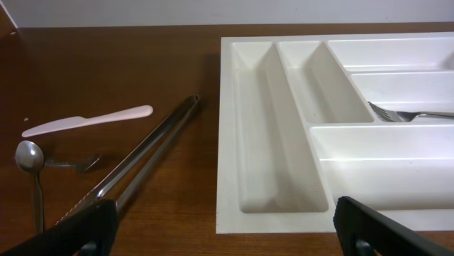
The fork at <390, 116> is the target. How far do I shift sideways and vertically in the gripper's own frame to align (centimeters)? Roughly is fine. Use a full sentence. In the tool frame, pointing the fingers straight at the fork at <390, 116> calls for a shift of 23 cm right and 5 cm down.
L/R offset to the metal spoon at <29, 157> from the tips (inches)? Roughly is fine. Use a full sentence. Measured sideways from the fingers, the position of the metal spoon at <29, 157> is 9 in left.
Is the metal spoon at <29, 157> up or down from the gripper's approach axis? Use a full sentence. To aim directly at the metal spoon at <29, 157>, the end effector must shift, in its own frame, down.
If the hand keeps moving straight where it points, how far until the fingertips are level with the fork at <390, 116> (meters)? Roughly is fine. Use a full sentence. Along the gripper's pointing direction, the fork at <390, 116> lies ahead of the fingertips by 0.23 m.
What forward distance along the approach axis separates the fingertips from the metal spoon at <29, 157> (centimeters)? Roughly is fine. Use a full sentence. The forward distance from the fingertips along the tool axis to the metal spoon at <29, 157> is 15 cm.
